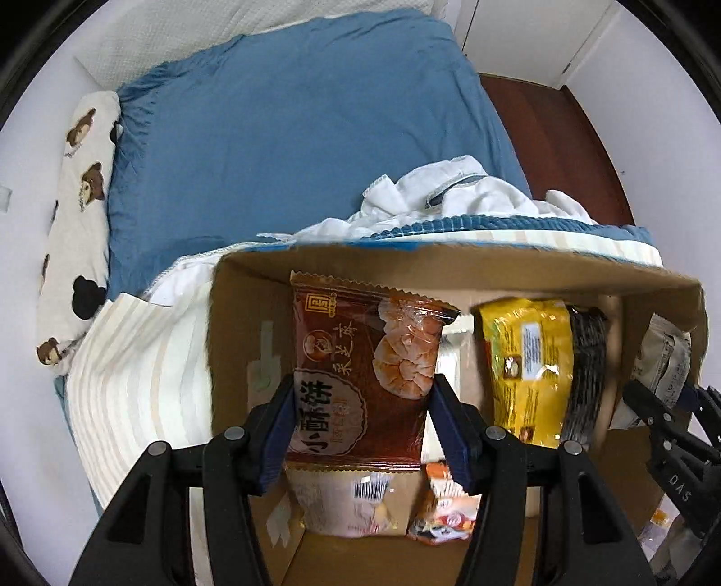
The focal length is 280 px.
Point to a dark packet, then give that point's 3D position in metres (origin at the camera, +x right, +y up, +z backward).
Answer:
(586, 370), at (0.161, -0.045, -0.152)

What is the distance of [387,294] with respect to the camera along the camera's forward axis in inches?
3.75

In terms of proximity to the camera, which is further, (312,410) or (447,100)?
(447,100)

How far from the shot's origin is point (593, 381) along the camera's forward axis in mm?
149

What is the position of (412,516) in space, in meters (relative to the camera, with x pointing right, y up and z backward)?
(0.041, -0.180, -0.188)

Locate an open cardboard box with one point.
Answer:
(451,266)

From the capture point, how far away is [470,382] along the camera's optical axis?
19.2 centimetres

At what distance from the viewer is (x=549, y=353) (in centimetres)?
16.2

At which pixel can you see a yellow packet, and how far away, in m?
[527, 356], 0.166 m

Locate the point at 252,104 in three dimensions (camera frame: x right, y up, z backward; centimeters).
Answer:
(-31.2, 56.1, -56.6)

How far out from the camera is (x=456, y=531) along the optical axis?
16.4 cm

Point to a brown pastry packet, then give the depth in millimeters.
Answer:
(361,361), 97 millimeters

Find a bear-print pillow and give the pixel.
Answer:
[77, 235]

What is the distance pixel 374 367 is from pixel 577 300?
18.1 centimetres

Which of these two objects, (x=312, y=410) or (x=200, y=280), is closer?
(x=312, y=410)

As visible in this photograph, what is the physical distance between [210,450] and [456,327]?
0.17 metres

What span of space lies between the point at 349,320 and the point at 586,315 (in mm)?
188

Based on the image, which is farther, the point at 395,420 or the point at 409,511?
the point at 409,511

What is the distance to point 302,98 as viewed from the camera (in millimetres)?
538

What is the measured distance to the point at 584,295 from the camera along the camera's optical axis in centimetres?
16.7

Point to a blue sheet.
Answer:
(293, 135)

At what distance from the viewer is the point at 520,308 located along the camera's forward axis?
0.18 m

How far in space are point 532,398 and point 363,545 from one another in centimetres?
19.4
